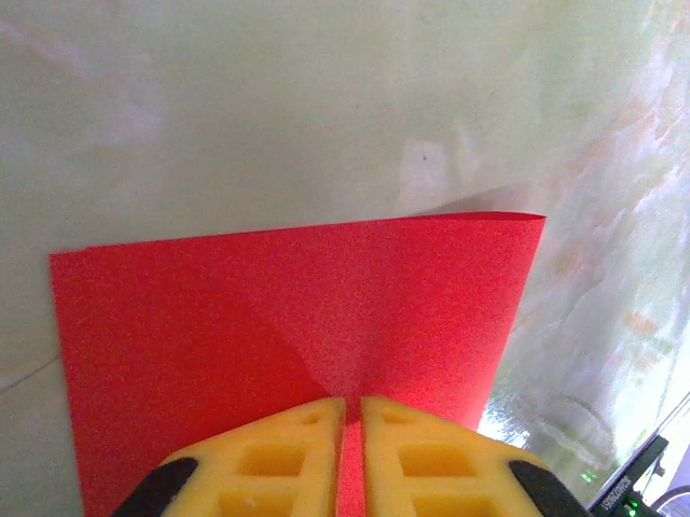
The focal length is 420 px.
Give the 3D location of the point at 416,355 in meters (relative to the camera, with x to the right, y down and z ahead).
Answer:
(0.017, 0.023, 0.099)

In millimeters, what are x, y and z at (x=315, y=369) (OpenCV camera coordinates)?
(-6, 22, 82)

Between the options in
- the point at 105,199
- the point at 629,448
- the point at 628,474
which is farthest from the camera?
the point at 628,474

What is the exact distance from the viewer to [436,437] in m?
0.07

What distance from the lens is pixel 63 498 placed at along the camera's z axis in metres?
0.06

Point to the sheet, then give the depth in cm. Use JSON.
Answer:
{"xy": [291, 333], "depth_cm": 7.5}

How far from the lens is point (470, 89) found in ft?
0.27

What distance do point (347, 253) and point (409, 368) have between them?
3.8 cm

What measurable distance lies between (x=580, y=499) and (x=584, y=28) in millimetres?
316

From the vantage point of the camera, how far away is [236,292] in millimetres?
66

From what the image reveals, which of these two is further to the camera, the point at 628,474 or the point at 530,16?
the point at 628,474

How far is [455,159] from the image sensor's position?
0.09 metres

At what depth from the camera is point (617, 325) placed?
0.20 metres

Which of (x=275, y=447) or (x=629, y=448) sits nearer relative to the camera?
(x=275, y=447)

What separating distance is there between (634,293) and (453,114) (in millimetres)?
166

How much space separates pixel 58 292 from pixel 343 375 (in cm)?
5.3

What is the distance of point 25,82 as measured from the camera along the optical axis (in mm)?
43

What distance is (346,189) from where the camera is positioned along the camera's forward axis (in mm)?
73
